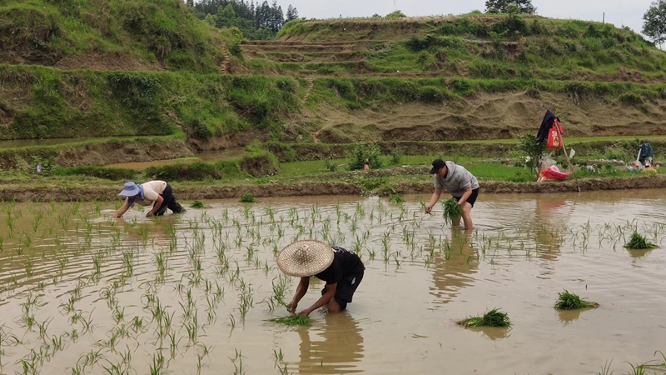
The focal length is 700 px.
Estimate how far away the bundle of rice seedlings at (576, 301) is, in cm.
552.0
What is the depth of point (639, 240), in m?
7.855
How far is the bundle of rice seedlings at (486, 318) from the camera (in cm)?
510.9
